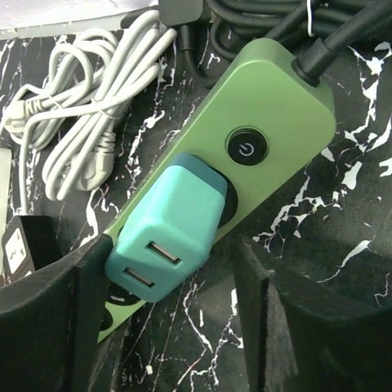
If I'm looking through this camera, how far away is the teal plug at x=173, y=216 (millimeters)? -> around 118 mm
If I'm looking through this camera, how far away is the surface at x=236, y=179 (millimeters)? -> around 145 mm
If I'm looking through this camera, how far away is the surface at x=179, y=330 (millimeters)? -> around 245 mm
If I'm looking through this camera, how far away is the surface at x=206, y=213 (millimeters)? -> around 126 mm
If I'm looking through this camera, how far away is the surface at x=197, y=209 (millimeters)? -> around 125 mm
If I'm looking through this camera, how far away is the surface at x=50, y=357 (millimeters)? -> around 81 mm
